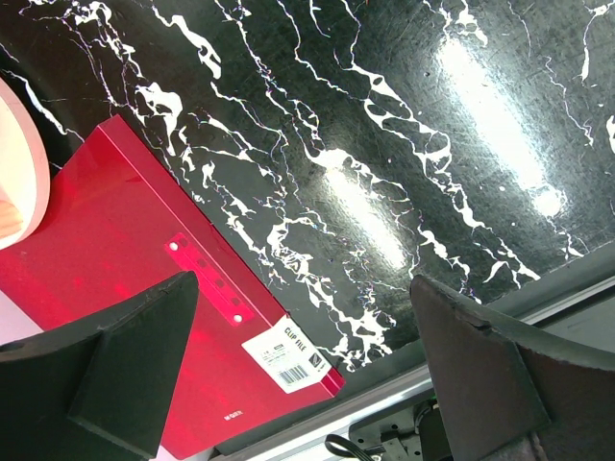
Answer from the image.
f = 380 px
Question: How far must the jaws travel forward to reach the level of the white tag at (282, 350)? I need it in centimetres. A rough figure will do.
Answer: 6 cm

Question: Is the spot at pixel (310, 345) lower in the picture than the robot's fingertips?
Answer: Yes

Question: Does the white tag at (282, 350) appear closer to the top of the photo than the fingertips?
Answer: No

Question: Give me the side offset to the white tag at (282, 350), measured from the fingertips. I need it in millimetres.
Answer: Left by 22 mm

